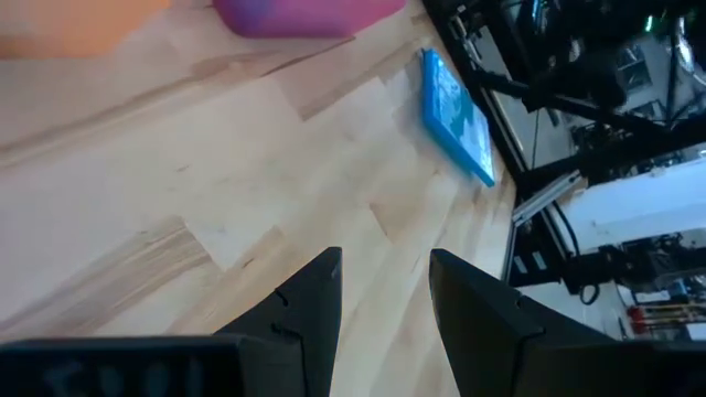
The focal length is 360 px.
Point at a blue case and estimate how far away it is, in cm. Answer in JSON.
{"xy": [455, 119], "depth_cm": 47.7}
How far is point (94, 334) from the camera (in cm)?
14.8
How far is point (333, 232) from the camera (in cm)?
27.5
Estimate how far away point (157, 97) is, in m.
0.199
